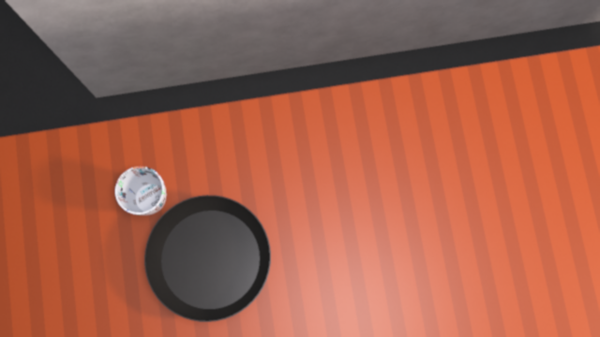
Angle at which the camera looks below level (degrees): 78
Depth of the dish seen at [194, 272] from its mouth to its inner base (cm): 2
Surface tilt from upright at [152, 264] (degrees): 28
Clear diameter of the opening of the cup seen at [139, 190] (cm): 5
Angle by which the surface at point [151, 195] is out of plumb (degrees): 90
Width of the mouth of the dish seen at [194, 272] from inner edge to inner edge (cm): 13
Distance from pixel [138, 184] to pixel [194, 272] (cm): 11
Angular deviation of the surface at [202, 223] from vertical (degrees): 90
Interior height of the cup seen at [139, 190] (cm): 5
